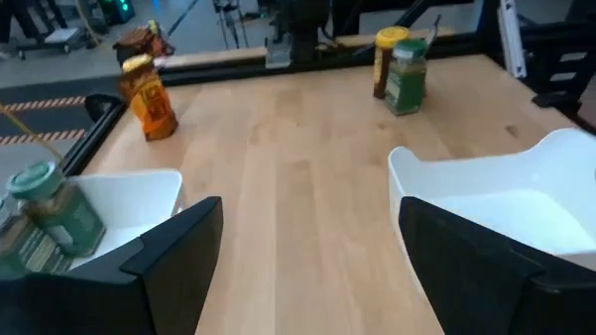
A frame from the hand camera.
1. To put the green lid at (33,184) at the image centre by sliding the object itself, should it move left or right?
Right
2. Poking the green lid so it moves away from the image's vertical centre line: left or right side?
Right
